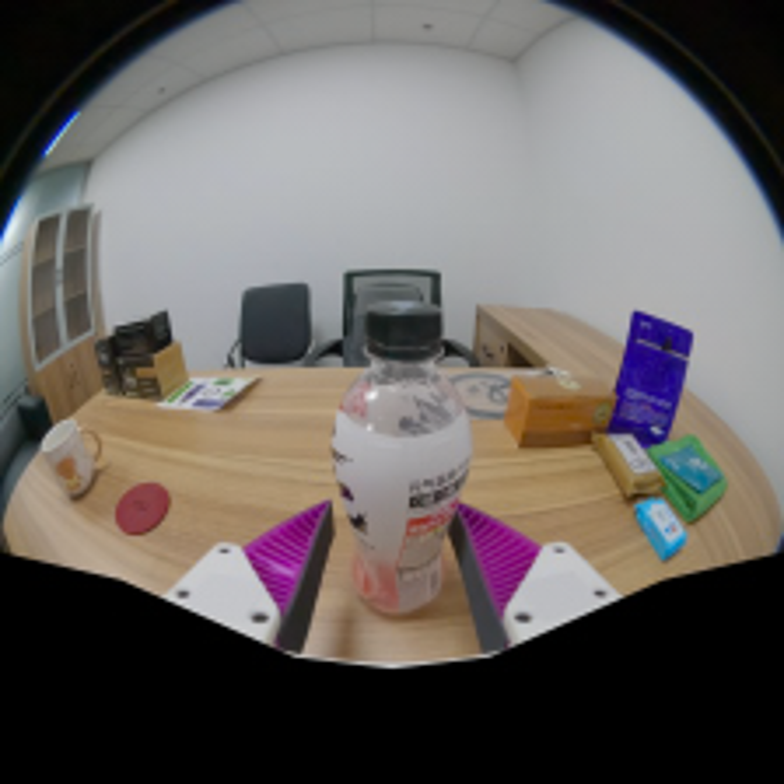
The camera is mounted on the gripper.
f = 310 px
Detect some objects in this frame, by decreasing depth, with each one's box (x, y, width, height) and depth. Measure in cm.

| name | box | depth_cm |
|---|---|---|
| black office chair | [228, 284, 87, 84] | 138.2 |
| black office chair | [304, 270, 176, 98] | 113.6 |
| wooden cabinet | [472, 304, 74, 64] | 107.5 |
| brown cardboard box | [116, 343, 73, 56] | 45.8 |
| brown cardboard box | [504, 374, 112, 74] | 34.7 |
| brown snack packet | [592, 434, 73, 63] | 25.6 |

